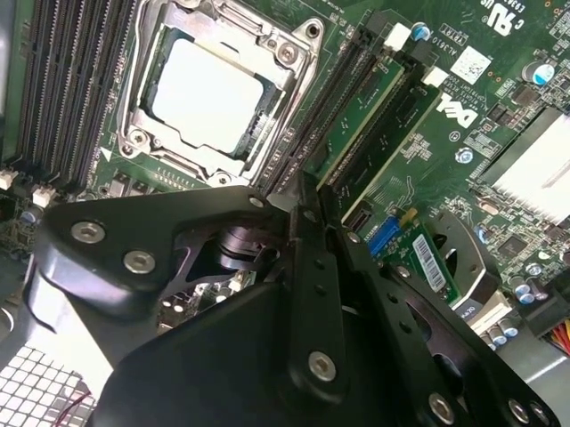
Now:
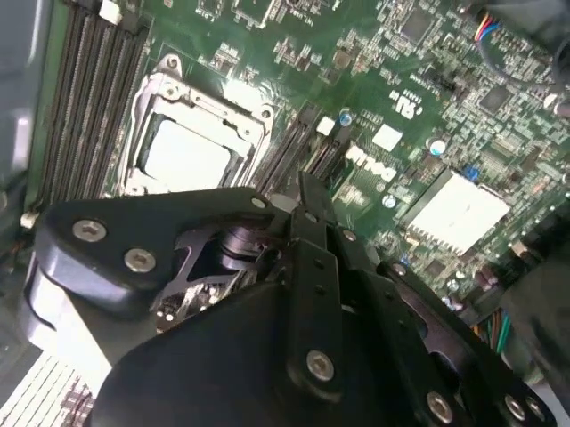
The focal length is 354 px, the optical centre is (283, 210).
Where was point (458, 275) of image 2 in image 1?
[541, 255]
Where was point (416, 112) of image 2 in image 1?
[514, 26]
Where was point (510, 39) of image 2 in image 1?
out of view
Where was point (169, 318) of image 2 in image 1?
[178, 309]
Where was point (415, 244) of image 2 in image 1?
[493, 213]
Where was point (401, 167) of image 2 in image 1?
[484, 107]
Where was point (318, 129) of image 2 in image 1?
[385, 45]
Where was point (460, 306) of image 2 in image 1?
[544, 295]
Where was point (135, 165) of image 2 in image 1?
[140, 106]
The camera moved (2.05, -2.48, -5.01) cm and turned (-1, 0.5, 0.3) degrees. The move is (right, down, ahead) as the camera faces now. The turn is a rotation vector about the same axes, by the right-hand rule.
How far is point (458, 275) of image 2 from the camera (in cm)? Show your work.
In image 1: (541, 255)
Lens distortion: small
Without the rotation = (541, 255) rotated by (1, -0.5, -0.3) degrees = (536, 247)
Parallax in x = 536 - 458 = 78 px
Pixels from centre = 536 - 283 = 253 px
Depth = (focal length * move right - pixels from centre * move ahead) / parallax = (354 * 2.05 - 253 * (-5.01)) / 78 = (725.7 - (-1267.53)) / 78 = 1993.23 / 78 = 25.6 cm
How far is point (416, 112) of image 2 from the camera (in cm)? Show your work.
In image 1: (514, 26)
Lens distortion: small
Without the rotation = (514, 26) rotated by (1, -0.5, -0.3) degrees = (511, 18)
Parallax in x = 511 - 416 = 95 px
Pixels from centre = 511 - 283 = 228 px
Depth = (focal length * move right - pixels from centre * move ahead) / parallax = (354 * 2.05 - 228 * (-5.01)) / 95 = (725.7 - (-1142.28)) / 95 = 1867.98 / 95 = 19.7 cm
